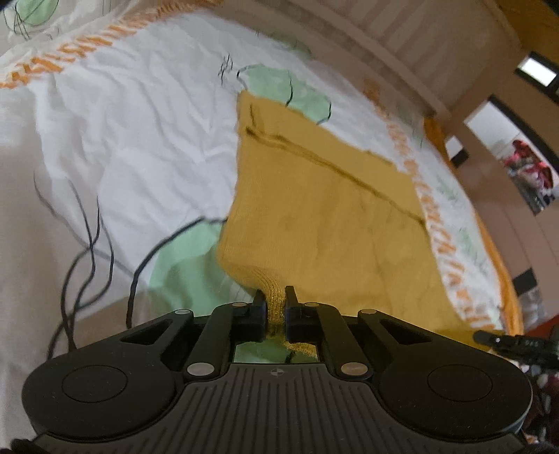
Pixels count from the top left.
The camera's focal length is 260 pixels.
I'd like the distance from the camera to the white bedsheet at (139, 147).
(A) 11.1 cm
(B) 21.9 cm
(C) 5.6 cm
B
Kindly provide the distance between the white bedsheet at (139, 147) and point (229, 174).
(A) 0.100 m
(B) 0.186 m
A
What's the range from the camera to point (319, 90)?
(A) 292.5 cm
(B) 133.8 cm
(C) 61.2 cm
C
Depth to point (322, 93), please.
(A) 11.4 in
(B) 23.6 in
B
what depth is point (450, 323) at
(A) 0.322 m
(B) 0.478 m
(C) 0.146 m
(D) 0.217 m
A
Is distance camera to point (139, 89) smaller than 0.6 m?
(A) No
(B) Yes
B
